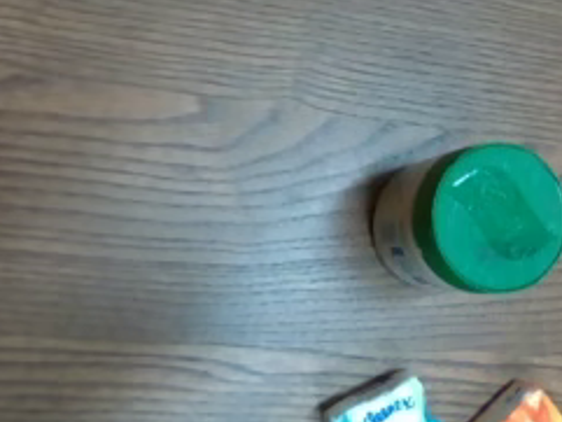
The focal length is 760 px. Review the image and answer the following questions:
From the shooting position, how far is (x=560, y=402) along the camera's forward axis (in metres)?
0.409

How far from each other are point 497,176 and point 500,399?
144 mm

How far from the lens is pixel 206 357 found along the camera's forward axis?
378 millimetres

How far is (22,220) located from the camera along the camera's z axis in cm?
36.8

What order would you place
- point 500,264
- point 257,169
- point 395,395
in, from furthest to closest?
1. point 257,169
2. point 395,395
3. point 500,264

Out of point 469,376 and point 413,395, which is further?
point 469,376

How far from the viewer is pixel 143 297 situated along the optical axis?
0.375 m

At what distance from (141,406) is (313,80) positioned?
0.607 feet

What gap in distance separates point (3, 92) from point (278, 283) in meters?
0.158

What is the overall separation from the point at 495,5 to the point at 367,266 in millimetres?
163

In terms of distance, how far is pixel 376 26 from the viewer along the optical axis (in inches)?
15.92

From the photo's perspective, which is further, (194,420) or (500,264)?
(194,420)

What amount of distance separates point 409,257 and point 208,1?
0.538 feet

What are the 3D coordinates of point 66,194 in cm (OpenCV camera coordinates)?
(-10.0, -0.7, 37.2)

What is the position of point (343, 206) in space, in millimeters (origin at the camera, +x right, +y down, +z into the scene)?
(34, -2, 395)

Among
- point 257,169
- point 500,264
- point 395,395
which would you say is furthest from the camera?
point 257,169

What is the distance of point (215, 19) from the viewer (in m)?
0.390

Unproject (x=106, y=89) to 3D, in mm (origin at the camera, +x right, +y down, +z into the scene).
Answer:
(-83, -58, 379)

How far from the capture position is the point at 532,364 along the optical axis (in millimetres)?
408

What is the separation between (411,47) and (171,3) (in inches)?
4.95

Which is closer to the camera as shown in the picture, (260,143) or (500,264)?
(500,264)

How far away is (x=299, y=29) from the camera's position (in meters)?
0.397

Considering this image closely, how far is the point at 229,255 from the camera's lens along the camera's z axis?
38.3 cm
